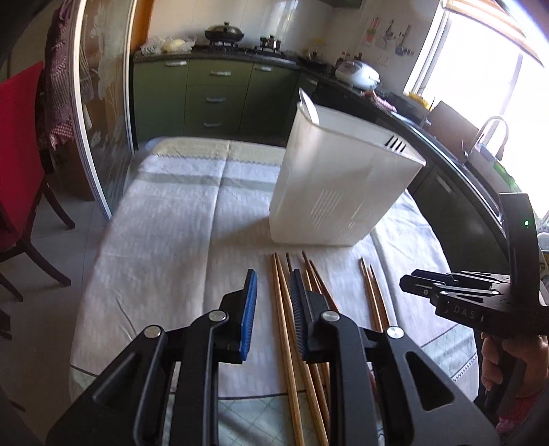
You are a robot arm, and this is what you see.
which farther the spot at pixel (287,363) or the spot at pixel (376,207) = The spot at pixel (376,207)
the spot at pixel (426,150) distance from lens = 0.695 metres
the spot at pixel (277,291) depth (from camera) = 0.221 metres
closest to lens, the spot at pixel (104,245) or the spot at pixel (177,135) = The spot at pixel (104,245)
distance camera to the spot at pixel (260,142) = 1.794 metres
